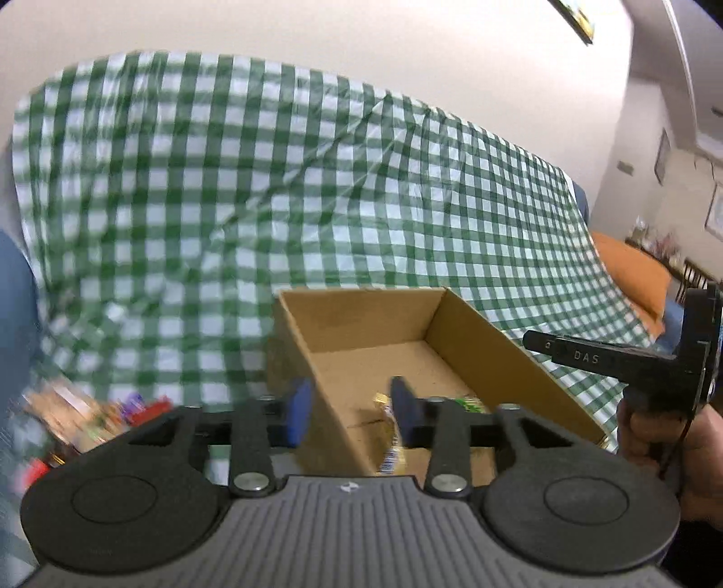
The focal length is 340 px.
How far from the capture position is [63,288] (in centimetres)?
36.5

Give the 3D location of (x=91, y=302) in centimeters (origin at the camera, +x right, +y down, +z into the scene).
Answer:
(-42.3, 0.0, 42.4)

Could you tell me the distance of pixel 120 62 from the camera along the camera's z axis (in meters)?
0.356

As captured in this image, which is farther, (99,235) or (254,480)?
(99,235)

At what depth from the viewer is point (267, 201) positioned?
57.1 cm

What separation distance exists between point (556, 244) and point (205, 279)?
1061 millimetres

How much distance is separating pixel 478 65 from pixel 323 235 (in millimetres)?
814

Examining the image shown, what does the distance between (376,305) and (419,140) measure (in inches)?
17.85

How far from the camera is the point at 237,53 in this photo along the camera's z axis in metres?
0.545

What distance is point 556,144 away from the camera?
1.188 meters

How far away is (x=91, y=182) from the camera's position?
37.6cm

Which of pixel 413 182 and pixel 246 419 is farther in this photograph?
pixel 413 182

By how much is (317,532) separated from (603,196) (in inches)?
134.54

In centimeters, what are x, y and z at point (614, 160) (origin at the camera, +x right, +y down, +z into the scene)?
(242.4, -130.8, 218.4)

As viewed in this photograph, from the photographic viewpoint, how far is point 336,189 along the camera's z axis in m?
0.622

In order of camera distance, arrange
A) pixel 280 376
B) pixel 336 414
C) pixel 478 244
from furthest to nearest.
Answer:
pixel 478 244, pixel 280 376, pixel 336 414

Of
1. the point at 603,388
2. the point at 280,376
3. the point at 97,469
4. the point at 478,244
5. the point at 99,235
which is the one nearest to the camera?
the point at 97,469

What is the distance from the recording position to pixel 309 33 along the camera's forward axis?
0.587m

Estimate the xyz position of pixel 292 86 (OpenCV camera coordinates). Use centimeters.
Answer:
(-11.3, -40.5, 52.8)

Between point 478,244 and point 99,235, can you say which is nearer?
point 99,235

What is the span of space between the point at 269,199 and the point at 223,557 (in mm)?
593

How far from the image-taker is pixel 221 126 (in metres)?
0.487

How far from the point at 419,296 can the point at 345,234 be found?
210mm
